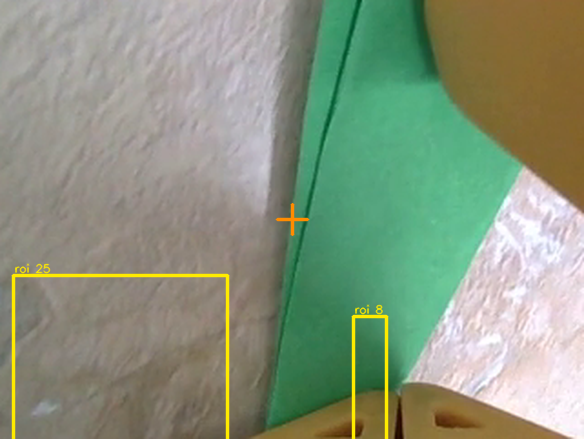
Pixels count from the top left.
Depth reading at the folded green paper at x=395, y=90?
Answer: approximately 0.077 m
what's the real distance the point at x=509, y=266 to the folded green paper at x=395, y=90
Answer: approximately 0.036 m
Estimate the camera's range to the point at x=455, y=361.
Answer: approximately 0.100 m
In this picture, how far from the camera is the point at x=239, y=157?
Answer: approximately 0.073 m
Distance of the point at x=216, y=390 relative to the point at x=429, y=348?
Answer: approximately 0.031 m
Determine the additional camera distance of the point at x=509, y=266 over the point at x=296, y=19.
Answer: approximately 0.028 m
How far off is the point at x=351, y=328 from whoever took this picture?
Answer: approximately 0.087 m
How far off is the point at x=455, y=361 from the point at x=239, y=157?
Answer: approximately 0.047 m
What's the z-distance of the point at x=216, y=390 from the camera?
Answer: approximately 0.082 m
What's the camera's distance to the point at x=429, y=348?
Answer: approximately 0.097 m
